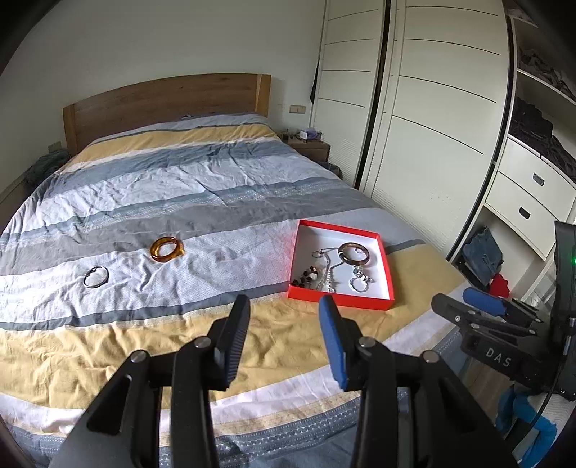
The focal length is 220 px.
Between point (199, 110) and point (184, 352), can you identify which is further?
point (199, 110)

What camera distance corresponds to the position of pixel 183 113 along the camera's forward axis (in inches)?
55.72

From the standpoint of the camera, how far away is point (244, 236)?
1.690 feet

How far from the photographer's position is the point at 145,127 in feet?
3.804

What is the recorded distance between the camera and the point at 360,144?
4.898ft

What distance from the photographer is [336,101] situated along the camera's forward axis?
1.595 m

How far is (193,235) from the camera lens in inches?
19.79

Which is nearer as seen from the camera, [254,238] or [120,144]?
[254,238]

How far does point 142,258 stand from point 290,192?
0.508 meters

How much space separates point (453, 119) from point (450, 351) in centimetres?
114.3

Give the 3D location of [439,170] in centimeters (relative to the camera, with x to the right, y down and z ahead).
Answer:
(86.3, -40.3, 97.0)

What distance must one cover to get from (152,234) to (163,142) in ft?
3.244

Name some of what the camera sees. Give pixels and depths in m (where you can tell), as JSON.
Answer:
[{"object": "wooden headboard", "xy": [162, 104], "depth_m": 1.291}, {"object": "red box", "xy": [383, 264], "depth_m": 0.458}, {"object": "nightstand", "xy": [309, 145], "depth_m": 1.763}, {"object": "amber bangle", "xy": [166, 248]}, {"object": "brown bangle", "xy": [354, 253]}, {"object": "thin dark ring", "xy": [95, 277]}]

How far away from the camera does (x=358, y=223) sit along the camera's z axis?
61.6 centimetres

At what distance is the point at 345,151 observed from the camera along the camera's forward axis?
167.6cm

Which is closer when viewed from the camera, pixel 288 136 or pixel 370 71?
pixel 370 71

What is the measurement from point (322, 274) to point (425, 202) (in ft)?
3.463

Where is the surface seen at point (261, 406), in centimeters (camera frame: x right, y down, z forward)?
(-3.2, 21.9, 23.5)
